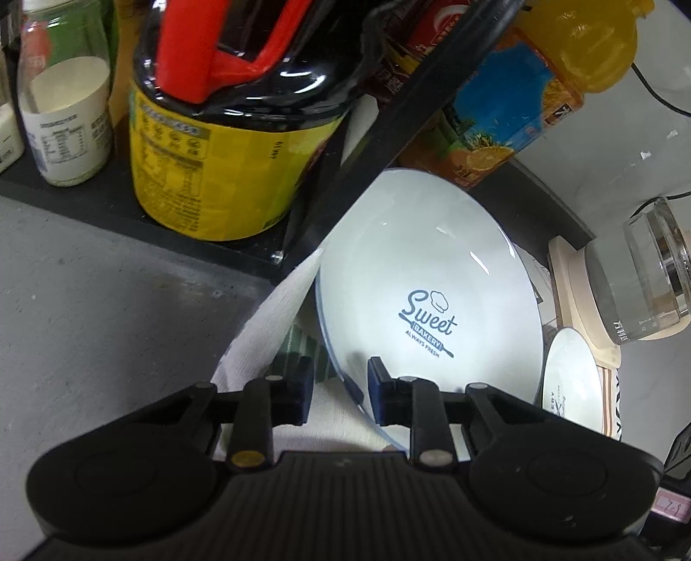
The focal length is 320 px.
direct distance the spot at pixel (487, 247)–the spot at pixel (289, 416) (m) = 0.214
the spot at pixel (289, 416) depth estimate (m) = 0.102
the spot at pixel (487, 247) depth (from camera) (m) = 0.246
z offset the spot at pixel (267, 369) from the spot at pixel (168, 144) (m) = 0.054
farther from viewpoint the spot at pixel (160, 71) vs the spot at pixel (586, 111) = spot at pixel (586, 111)
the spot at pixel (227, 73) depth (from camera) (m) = 0.077
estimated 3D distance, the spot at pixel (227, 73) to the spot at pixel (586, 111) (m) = 0.360
